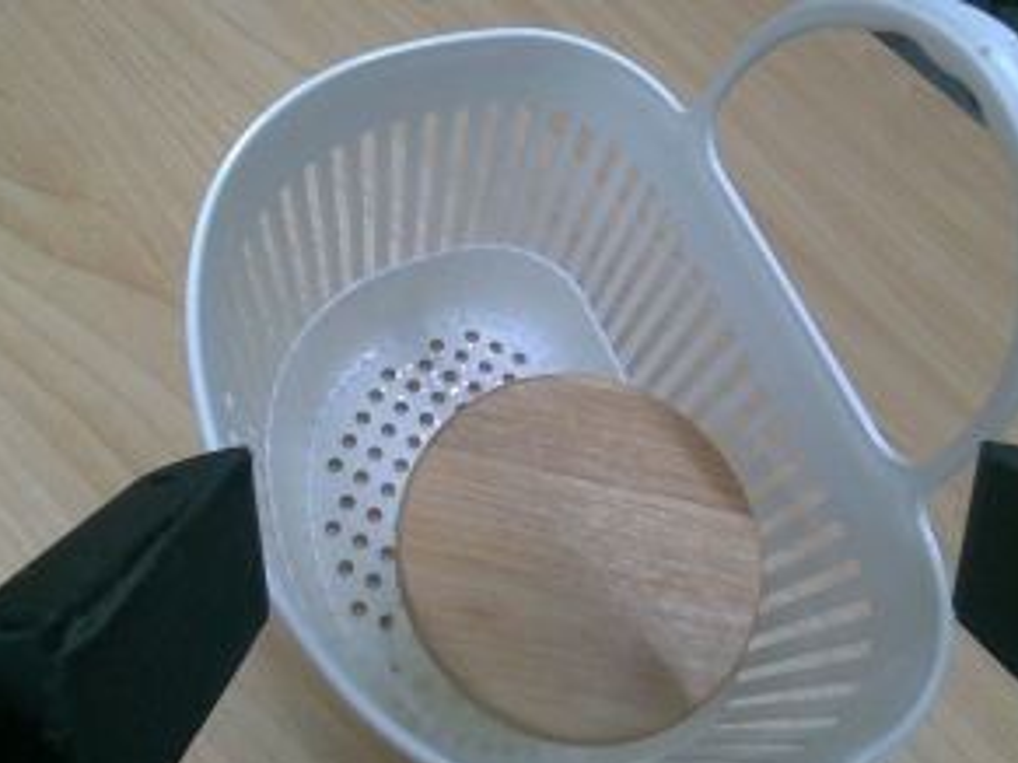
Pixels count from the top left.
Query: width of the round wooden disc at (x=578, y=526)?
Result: 2.6 inches
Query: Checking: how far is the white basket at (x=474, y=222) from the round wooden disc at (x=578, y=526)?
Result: 4.5 inches
